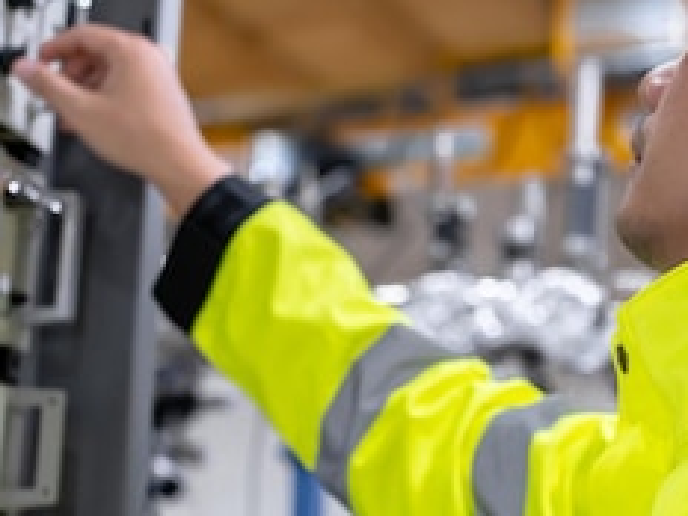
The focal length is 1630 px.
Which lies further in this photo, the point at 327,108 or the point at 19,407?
the point at 327,108

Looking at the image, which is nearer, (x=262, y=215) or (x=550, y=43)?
(x=262, y=215)

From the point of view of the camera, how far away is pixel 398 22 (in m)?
6.59

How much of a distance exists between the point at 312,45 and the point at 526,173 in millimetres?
1013

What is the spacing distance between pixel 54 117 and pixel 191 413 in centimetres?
222

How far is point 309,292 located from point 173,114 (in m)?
0.20

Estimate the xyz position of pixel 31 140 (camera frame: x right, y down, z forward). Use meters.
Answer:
(-0.28, -0.10, 1.52)

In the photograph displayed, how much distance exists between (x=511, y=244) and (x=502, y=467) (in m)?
2.04

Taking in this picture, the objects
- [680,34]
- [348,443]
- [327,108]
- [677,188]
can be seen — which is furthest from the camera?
[327,108]

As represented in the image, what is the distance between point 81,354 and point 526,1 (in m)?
5.00

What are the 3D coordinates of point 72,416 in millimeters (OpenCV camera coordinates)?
(-246, 144, 1488)

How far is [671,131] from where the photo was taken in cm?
110

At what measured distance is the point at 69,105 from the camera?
146cm

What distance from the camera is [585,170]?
11.3ft

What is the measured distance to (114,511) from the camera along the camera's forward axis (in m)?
1.44

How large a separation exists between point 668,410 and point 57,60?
28.5 inches

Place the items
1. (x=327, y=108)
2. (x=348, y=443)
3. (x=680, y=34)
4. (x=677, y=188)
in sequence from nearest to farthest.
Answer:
(x=677, y=188), (x=348, y=443), (x=680, y=34), (x=327, y=108)

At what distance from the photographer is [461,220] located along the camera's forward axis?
139 inches

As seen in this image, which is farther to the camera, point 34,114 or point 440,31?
point 440,31

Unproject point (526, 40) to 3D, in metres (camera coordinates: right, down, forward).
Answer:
(0.73, -0.87, 6.61)

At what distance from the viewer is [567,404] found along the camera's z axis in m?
1.47

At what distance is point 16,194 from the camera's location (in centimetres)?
144

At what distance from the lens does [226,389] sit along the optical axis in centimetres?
447
